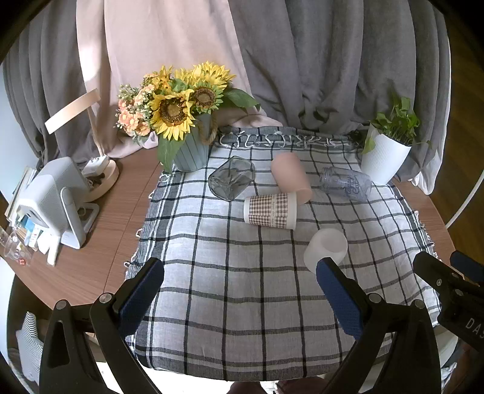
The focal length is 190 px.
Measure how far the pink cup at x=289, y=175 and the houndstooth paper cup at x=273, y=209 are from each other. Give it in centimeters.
10.0 cm
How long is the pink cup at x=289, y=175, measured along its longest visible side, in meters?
0.121 m
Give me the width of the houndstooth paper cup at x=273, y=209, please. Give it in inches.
2.2 in
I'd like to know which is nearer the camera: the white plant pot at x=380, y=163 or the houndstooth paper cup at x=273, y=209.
The houndstooth paper cup
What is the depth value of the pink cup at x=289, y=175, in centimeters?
37.2 cm
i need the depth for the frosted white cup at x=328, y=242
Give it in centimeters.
25.8 cm
